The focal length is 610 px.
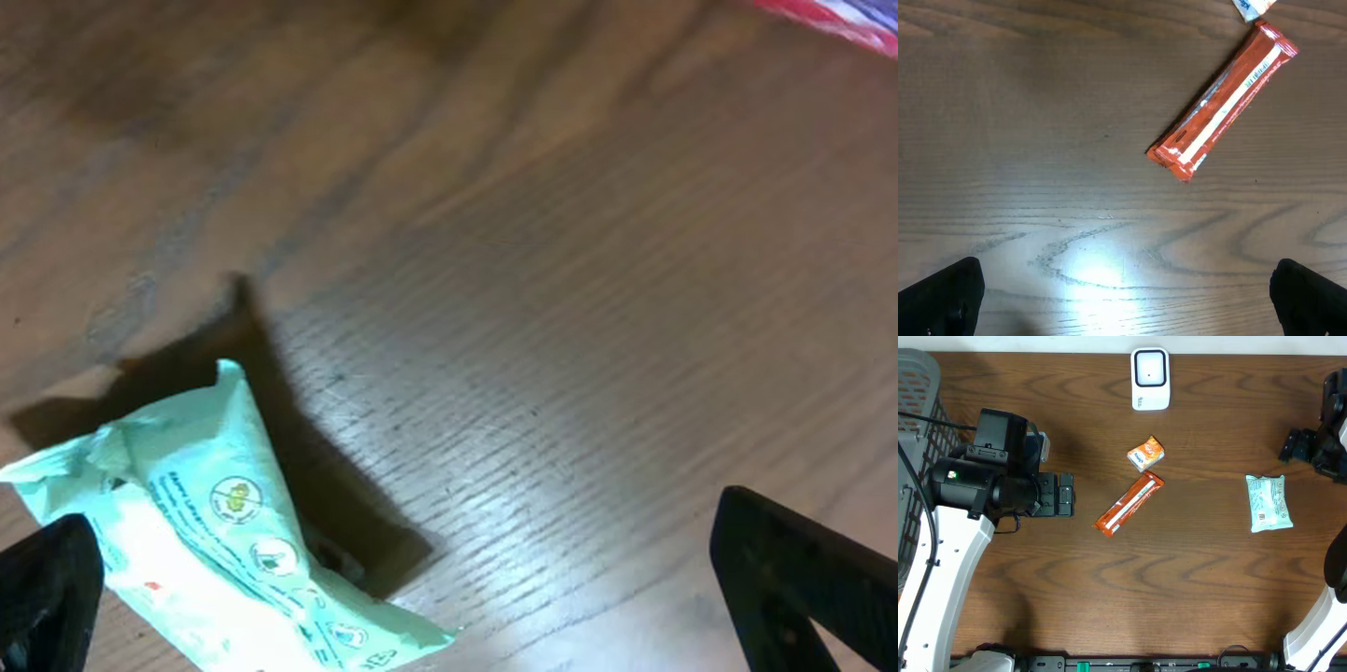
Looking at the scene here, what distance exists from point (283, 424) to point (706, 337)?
0.454 ft

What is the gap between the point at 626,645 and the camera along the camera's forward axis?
244 mm

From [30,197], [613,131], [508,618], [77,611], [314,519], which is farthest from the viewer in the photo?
[508,618]

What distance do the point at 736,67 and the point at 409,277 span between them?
109mm

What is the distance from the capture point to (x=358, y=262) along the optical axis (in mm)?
173

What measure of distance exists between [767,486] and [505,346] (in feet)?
0.385

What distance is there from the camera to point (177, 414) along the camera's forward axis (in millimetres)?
154

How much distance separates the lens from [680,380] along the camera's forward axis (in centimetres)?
20.8

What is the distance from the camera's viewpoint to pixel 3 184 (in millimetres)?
147

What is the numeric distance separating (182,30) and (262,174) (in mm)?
40

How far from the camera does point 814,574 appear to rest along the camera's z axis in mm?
78

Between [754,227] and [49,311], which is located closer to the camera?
[49,311]

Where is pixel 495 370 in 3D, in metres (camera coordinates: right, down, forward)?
(0.014, 0.011, 0.194)

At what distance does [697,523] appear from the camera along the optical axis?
0.757 ft

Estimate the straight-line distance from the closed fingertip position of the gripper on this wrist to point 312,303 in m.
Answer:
0.096

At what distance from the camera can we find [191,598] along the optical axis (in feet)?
0.539

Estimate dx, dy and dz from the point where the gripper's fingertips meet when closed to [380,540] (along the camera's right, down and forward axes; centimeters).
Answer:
(-1.4, 3.6, 11.2)

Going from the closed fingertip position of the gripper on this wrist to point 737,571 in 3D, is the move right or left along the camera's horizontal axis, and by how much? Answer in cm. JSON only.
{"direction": "right", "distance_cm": 5.2}

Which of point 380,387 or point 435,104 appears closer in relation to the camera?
point 435,104

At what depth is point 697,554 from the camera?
23.6 cm

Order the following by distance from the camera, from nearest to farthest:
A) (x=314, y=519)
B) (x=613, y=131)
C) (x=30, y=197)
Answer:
(x=30, y=197) < (x=613, y=131) < (x=314, y=519)

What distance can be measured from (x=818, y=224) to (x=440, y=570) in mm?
167

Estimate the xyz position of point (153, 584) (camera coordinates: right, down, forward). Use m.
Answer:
(-0.082, 0.070, 0.162)

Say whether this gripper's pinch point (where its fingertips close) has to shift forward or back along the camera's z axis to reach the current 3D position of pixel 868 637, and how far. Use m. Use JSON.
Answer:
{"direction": "back", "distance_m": 0.024}

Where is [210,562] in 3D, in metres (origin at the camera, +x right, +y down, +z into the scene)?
(-0.063, 0.060, 0.155)

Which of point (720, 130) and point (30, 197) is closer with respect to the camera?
point (30, 197)

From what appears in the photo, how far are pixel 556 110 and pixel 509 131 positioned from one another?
0.014 meters
